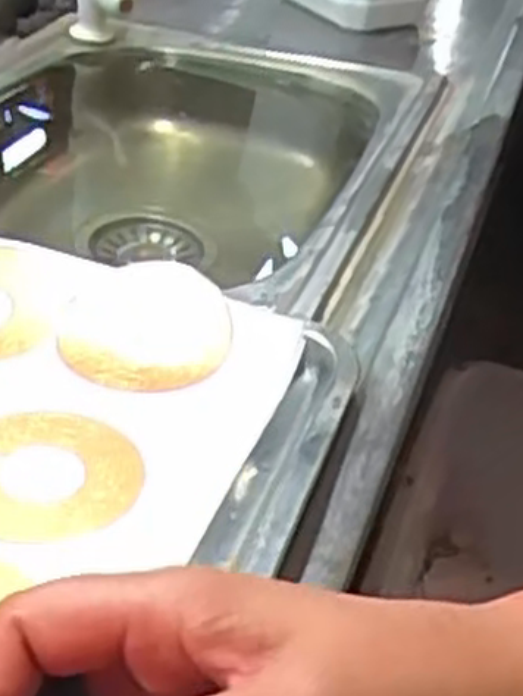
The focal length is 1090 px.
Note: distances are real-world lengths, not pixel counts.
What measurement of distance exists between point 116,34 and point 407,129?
0.299m

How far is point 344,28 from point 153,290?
1.895 feet

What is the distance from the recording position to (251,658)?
0.249 m

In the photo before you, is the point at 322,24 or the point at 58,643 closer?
the point at 58,643

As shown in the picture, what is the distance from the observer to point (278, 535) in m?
0.406

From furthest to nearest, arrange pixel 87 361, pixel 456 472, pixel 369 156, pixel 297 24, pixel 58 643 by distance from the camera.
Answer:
pixel 456 472
pixel 297 24
pixel 369 156
pixel 87 361
pixel 58 643

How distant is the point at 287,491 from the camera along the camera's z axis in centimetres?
42.7

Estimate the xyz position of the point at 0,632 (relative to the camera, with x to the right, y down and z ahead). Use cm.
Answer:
(-6.2, 6.8, 25.8)

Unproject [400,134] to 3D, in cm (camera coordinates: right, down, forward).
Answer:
(9.9, -15.4, 79.6)

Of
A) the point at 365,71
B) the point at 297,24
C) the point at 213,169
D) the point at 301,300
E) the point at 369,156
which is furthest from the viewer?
the point at 297,24

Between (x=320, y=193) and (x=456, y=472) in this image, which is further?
(x=456, y=472)

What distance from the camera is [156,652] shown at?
0.842 feet

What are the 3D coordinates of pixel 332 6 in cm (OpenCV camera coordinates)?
(6.8, -32.6, 104.5)

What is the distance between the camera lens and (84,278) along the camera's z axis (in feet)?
1.796

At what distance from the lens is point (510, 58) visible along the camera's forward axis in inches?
38.44

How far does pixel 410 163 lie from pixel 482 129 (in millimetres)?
93

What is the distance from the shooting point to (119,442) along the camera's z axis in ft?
1.549

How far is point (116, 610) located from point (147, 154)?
2.135ft

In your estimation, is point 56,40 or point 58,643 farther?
point 56,40

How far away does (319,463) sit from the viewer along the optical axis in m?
0.443

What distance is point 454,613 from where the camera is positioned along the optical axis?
0.270m

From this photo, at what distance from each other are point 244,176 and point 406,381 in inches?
13.79

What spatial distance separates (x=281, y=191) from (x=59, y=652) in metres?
0.611
